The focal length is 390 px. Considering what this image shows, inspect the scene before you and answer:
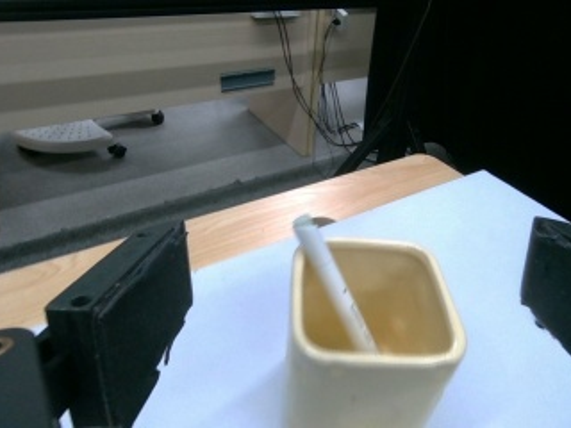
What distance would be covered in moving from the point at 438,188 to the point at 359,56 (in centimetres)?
127.2

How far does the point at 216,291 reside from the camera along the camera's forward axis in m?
0.34

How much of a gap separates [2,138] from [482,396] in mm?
2131

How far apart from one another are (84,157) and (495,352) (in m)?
1.77

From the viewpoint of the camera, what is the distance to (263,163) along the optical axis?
171.5cm

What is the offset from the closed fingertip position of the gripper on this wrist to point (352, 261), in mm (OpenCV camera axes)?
(23, 21, 122)

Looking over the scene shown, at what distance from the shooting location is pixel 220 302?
0.33 m

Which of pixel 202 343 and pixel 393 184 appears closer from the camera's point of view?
pixel 202 343

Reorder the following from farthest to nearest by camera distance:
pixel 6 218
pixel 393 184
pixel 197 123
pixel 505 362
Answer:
pixel 197 123 > pixel 6 218 > pixel 393 184 > pixel 505 362

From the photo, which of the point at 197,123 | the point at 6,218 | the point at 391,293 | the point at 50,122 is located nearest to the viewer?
the point at 391,293

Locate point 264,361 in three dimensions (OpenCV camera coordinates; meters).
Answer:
(-0.015, 0.108, 0.285)

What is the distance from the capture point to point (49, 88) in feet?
3.77

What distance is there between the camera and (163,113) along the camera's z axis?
204.9 cm

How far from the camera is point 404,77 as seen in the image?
1.32 m

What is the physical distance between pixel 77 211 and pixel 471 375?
144.5 cm

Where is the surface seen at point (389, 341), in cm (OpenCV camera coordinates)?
(7.1, 8.6, 25.6)

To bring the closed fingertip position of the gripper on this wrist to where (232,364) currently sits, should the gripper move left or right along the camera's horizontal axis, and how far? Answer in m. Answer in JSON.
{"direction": "left", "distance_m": 0.056}

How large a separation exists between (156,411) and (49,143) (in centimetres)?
160.9

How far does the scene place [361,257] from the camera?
232mm

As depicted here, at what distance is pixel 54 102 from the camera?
1.17 m

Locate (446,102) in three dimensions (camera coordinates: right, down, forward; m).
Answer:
(0.632, -0.436, 1.468)

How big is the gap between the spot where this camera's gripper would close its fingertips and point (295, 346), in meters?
0.09

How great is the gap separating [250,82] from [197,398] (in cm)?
131.1

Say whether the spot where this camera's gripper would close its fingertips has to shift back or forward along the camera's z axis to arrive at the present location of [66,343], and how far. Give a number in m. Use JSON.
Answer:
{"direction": "back", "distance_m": 0.050}

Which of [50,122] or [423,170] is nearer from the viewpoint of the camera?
[423,170]

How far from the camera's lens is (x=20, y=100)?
3.722 ft

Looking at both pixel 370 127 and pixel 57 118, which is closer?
pixel 57 118
